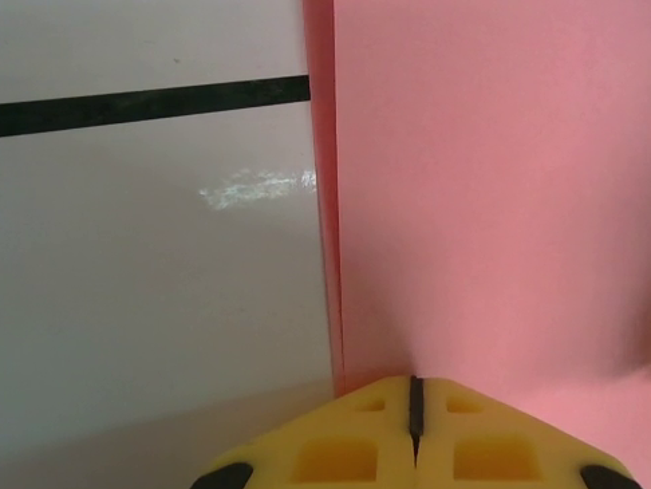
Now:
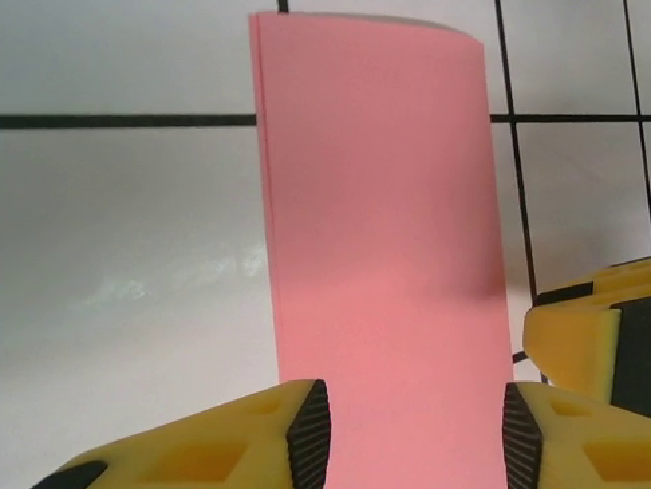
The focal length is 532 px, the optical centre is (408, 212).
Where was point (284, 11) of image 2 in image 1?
out of view
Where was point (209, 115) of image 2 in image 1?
[150, 94]
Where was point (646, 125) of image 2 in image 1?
out of view
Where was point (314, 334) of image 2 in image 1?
hidden
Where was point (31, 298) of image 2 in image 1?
out of view
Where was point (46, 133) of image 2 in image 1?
out of view
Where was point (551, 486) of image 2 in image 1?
on the gripper
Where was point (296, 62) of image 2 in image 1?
out of view
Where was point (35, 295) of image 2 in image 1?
out of view
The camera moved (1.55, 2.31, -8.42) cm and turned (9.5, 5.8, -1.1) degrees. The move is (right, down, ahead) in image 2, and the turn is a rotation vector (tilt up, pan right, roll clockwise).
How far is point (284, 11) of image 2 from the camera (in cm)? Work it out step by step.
Same point in image 1: out of view, so can't triangulate
Depth by eye ≈ 17.0 cm
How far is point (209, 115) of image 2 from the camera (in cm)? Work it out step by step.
Same point in image 1: (150, 94)
Lens distortion: small
Corrected for the turn = (150, 94) rotated by (-9.5, -5.8, 1.1) degrees = (89, 175)
Parallax in x = 89 - 209 = -120 px
Pixels from centre = 89 - 408 = -319 px
Depth = (focal length × move right - pixels from centre × move ahead) / parallax = (532 × 1.55 - (-319) × (-8.42)) / (-120) = (824.6 - 2685.98) / (-120) = -1861.38 / (-120) = 15.5 cm
